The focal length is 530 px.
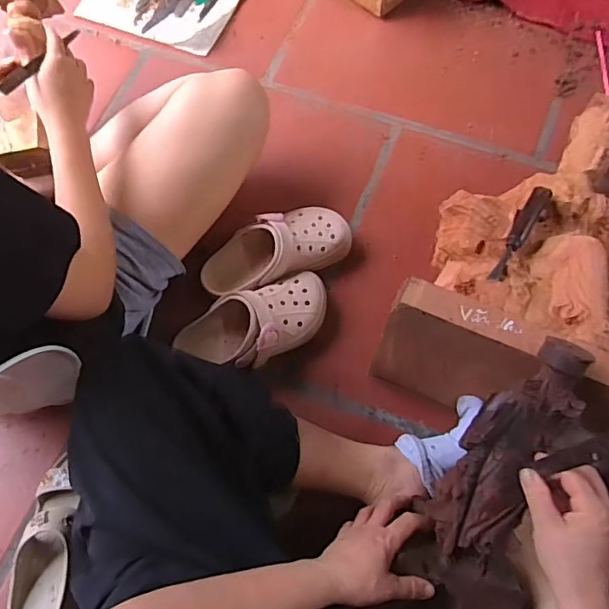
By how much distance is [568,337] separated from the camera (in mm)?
587

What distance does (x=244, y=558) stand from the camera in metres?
0.50

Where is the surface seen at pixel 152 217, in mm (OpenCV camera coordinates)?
(-218, -124, 757)

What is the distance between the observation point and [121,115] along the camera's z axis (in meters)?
0.80

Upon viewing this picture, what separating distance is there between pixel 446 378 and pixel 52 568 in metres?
0.57

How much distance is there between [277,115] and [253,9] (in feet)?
0.94

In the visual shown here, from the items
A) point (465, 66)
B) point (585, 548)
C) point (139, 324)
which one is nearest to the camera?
point (585, 548)

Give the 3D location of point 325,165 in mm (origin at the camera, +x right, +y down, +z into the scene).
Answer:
(37, -247, 962)

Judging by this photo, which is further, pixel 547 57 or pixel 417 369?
pixel 547 57

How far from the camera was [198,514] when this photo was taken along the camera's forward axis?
50.3 centimetres

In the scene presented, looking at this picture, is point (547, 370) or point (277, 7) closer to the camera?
point (547, 370)

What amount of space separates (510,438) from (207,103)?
1.893 feet

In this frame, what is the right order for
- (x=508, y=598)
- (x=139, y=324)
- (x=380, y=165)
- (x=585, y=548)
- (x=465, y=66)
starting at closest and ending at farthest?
(x=585, y=548) < (x=508, y=598) < (x=139, y=324) < (x=380, y=165) < (x=465, y=66)

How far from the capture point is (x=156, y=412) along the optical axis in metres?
0.53

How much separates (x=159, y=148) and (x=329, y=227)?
278 millimetres

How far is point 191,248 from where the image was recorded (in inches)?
31.89

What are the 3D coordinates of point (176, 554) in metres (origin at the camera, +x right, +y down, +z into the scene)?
(-0.120, 0.235, 0.481)

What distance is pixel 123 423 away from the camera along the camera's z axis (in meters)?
0.52

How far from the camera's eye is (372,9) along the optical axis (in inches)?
42.20

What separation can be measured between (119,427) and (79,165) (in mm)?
361

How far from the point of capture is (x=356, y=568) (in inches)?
19.98

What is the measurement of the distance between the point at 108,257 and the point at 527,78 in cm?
84.5

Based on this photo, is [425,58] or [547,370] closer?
[547,370]
